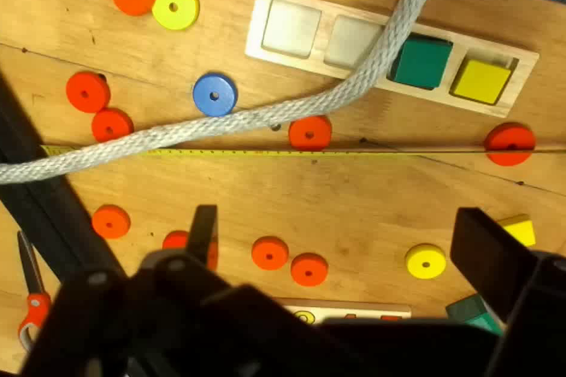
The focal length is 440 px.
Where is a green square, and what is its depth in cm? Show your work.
Position in the image: (421, 62)
Edges: (412, 86), (429, 36)
Size in the image = √((429 - 412)² + (86 - 36)²) = 53 px
Real size ≈ 3.7 cm
Depth = focal length · real size / size in the image = 440 · 3.7 / 53 = 30.7 cm
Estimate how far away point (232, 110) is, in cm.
38.7
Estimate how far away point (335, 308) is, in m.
0.466
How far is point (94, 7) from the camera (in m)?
0.360
